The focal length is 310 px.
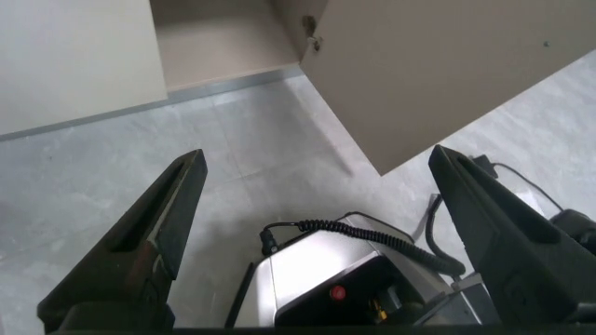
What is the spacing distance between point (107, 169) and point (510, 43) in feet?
2.736

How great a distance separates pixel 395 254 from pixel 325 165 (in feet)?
1.230

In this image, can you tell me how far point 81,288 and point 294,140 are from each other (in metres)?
0.821

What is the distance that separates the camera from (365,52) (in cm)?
64.3

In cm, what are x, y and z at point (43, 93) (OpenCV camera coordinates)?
(-45.3, -13.6, 54.2)

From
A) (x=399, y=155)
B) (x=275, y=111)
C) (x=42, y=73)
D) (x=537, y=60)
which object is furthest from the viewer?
(x=275, y=111)

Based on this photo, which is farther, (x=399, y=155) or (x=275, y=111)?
(x=275, y=111)

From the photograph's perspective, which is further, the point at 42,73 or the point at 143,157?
the point at 143,157

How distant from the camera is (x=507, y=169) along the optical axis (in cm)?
112.1

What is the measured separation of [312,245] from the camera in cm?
58.1

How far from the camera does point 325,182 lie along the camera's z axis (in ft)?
2.904

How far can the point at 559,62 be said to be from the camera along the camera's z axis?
15.14 inches

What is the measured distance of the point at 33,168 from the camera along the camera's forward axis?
675 mm

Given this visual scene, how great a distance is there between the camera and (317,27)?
73.9cm

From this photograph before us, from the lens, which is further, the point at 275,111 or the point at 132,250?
the point at 275,111

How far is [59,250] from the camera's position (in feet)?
2.104

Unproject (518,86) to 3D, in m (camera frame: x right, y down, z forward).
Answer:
(0.328, -0.120, 0.431)

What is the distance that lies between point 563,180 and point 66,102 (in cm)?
166.6

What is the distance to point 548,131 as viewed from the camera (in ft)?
4.169

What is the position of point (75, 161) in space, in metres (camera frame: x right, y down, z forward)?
(-0.514, -0.017, 0.707)

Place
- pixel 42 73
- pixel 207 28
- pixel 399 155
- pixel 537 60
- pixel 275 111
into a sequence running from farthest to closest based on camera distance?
pixel 275 111
pixel 207 28
pixel 399 155
pixel 42 73
pixel 537 60

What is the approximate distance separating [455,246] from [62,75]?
108.1 centimetres

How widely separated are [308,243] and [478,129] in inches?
37.06
